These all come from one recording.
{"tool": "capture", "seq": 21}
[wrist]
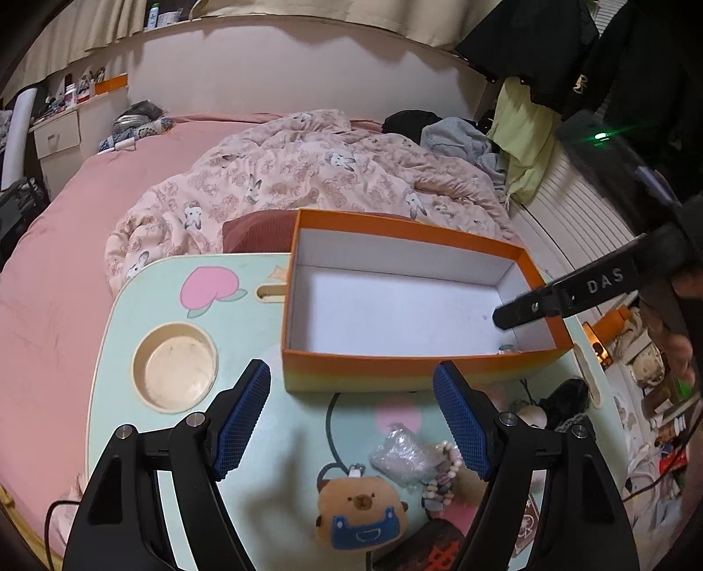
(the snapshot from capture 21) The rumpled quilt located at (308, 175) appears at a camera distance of fifty-five centimetres.
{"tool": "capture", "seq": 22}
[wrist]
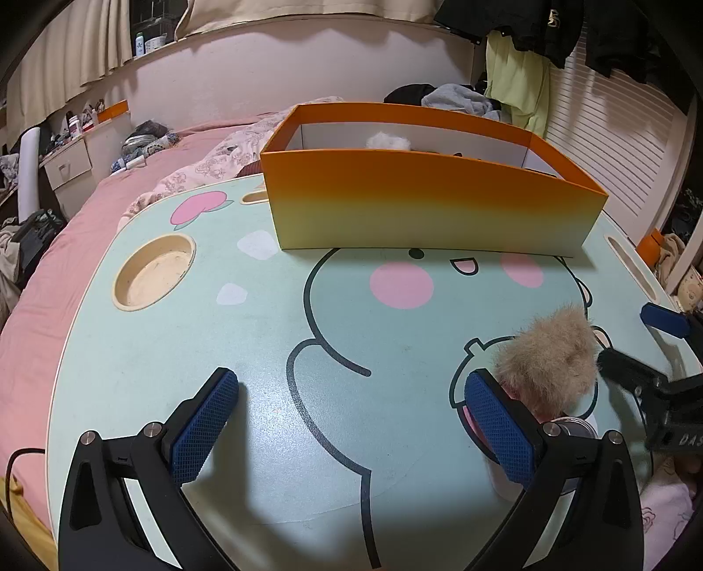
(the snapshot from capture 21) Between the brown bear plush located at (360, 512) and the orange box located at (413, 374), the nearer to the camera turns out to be the brown bear plush.
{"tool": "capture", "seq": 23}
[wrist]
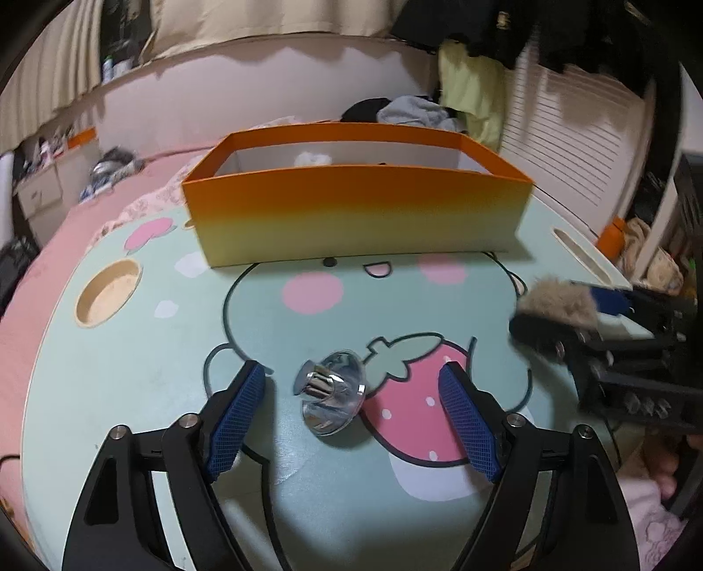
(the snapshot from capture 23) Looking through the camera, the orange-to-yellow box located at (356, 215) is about sixteen centimetres away.
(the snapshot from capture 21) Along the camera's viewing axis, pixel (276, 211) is thirty-six centimetres out.
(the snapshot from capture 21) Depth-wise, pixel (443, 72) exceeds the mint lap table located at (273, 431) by eighty centimetres.
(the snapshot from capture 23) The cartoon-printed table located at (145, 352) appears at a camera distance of fourteen centimetres.
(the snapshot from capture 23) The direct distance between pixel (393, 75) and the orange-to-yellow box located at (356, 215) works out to one hundred forty-three centimetres.
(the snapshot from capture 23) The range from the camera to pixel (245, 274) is eighteen centimetres.
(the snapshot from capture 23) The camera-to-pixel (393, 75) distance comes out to one hundred six centimetres.
